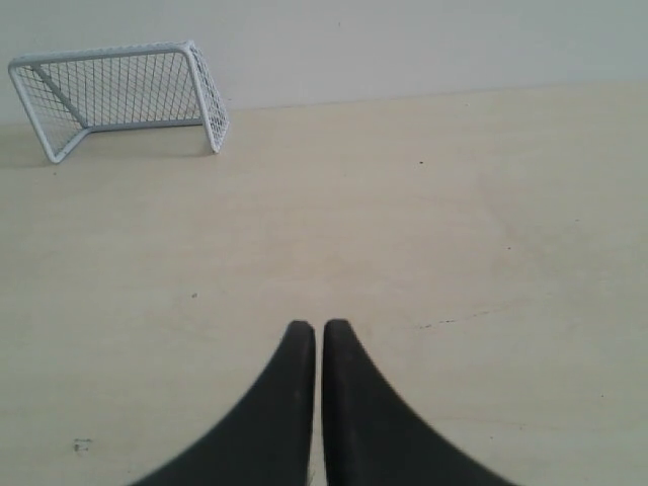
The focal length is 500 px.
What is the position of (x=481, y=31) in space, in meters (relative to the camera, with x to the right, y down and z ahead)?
(0.194, -0.232, 0.614)

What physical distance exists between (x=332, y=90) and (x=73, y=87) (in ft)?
1.08

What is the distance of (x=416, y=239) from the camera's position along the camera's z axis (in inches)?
16.62

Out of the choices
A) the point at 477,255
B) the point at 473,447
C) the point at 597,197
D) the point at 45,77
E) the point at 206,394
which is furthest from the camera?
the point at 45,77

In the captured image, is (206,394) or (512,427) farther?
(206,394)

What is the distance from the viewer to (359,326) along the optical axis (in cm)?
34.9

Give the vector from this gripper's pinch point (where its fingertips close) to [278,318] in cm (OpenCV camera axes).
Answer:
(-3.1, 3.8, 24.4)

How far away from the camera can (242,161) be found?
1.859ft

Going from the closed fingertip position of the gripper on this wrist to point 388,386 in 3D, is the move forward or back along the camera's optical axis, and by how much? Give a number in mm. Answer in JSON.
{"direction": "back", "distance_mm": 33}

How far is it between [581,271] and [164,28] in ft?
1.75

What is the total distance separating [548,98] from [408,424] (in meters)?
0.64

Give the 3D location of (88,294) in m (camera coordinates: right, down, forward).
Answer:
(-0.189, 0.058, 0.406)

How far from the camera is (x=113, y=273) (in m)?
0.42

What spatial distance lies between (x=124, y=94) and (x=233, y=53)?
150 mm

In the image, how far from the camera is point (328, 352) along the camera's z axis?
99 millimetres

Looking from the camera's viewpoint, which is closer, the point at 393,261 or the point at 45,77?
the point at 393,261

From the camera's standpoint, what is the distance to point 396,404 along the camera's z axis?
3.18 inches

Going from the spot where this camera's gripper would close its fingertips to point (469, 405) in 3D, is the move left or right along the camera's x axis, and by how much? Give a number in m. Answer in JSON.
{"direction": "right", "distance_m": 0.086}

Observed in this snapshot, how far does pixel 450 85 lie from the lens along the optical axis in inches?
25.91

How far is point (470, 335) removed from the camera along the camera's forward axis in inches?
13.16

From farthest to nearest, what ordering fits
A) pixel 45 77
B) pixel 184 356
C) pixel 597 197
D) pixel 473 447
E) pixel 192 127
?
1. pixel 192 127
2. pixel 45 77
3. pixel 597 197
4. pixel 184 356
5. pixel 473 447

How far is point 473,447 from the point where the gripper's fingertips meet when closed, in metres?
0.20

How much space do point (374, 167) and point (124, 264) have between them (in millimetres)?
263

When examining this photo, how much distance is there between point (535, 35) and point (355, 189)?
321mm

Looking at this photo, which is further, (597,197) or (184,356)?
(597,197)

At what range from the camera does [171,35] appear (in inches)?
24.63

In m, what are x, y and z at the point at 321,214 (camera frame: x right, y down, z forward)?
(-0.001, -0.007, 0.466)
